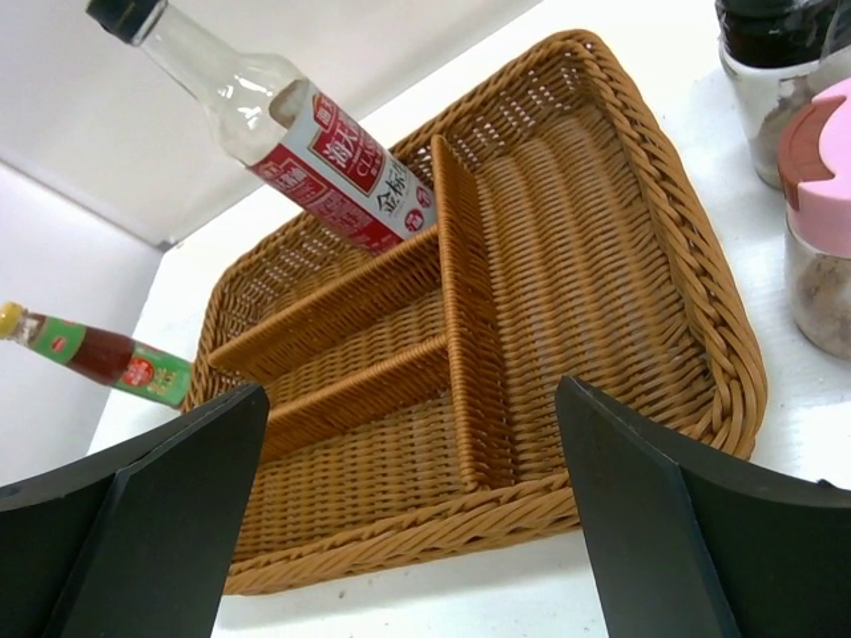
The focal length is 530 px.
Is the dark-capped jar at 771,80 positioned to the left or right of the gripper in this frame?
right

how far do the fingers have to go forward to get to the dark-capped jar at 771,80
In cm, please.
12 cm

Tell the distance of the fingers tips to the pink-capped jar at 818,226. In cm, please.
14 cm

Is the target, the brown wicker tray at 532,512, left or right of where the fingers are?
right

